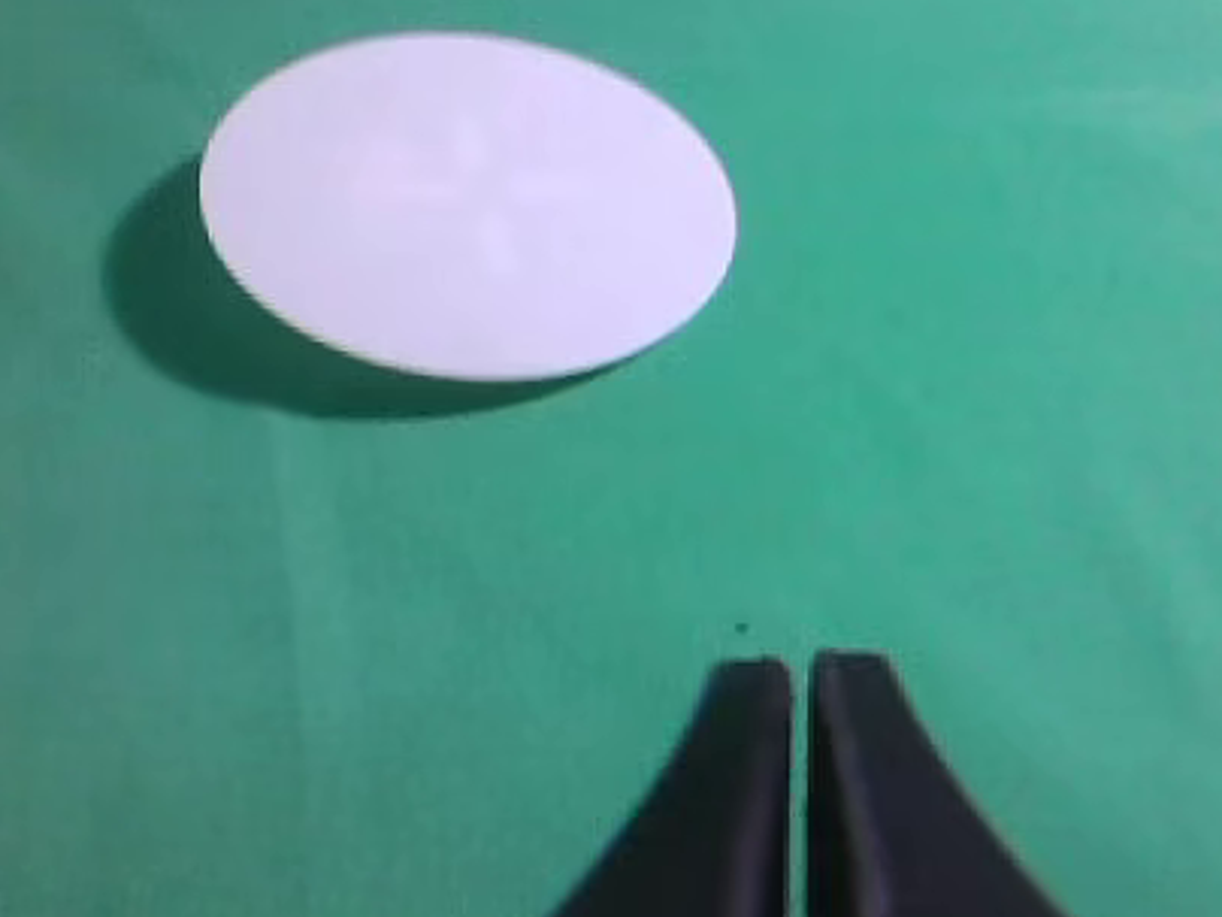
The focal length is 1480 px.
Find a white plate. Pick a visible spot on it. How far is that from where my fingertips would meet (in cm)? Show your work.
Where the fingertips would meet: pixel (811, 770), depth ≈ 12.0 cm
White plate: pixel (458, 204), depth ≈ 33.8 cm
Ahead = object depth − fingertip depth = 33.8 − 12.0 = 21.8 cm
Right of the fingertips ≈ -7.6 cm
Down from the fingertips ≈ -7.1 cm
Total distance = √(ahead² + right² + down²) = √(21.8² + (-7.6)² + (-7.1)²) = 24.2 cm
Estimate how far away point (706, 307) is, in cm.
32.9
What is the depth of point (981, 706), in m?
0.26
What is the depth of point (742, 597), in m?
0.27
